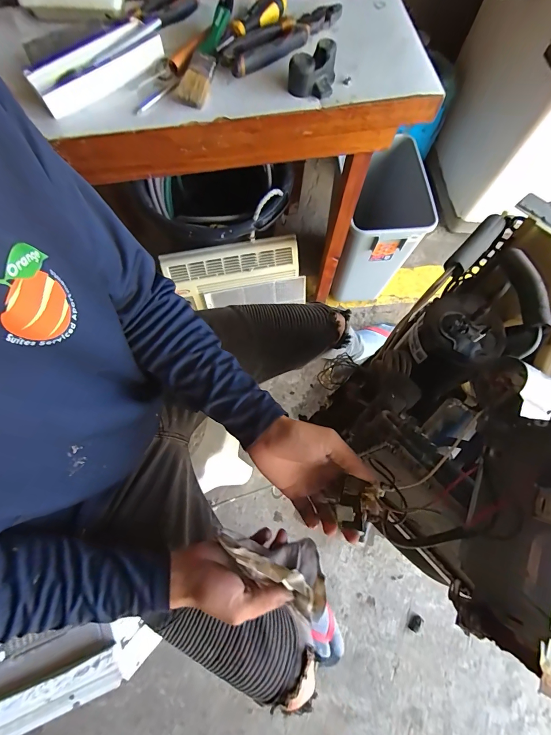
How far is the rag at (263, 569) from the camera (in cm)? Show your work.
Endpoints: (218, 530), (325, 607)
Actual span ≈ 15.9 cm
Apparent span = √((325 − 218)² + (607 − 530)²) = 132 px
Focal length ≈ 330 px
Distance from the camera = focal length × actual span ÷ apparent span = 330 × 15.9 ÷ 132 = 39.8 cm
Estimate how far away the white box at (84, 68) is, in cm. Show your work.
Endpoints: (34, 90), (161, 26)
Actual span ≈ 20.4 cm
Apparent span = √((161 − 34)² + (90 − 26)²) = 142 px
Distance from the camera = focal length × actual span ÷ apparent span = 330 × 20.4 ÷ 142 = 47.4 cm
